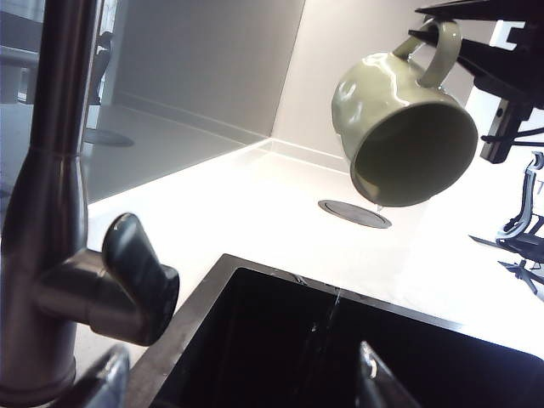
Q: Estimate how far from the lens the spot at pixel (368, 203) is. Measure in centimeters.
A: 100.5
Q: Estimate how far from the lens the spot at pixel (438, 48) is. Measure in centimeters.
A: 25.0
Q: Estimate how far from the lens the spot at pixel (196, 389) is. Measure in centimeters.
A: 34.3
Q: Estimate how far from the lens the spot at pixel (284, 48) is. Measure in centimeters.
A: 115.2
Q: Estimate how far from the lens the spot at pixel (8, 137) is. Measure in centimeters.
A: 28.1
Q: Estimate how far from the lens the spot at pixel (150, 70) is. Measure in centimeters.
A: 45.1
